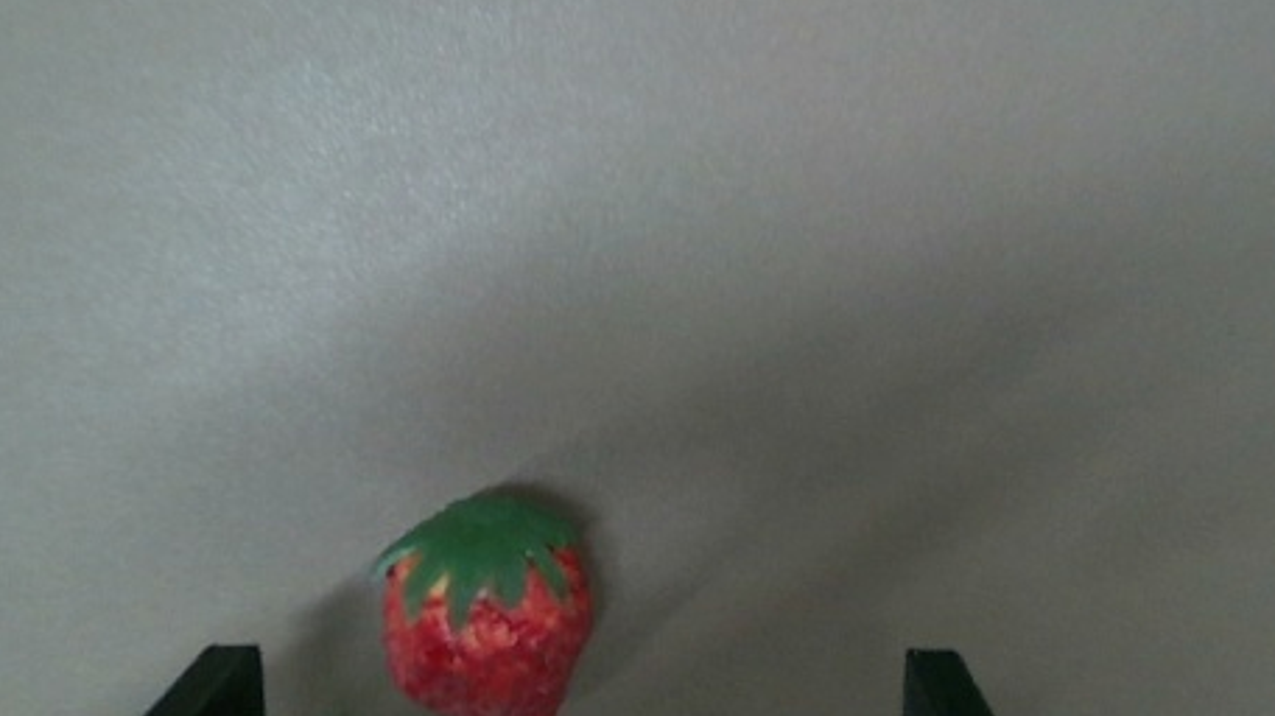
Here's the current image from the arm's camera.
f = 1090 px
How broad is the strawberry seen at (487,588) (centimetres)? The strawberry seen at (487,588): about 3.3 cm.
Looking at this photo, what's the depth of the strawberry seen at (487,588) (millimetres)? It's about 155 mm away.
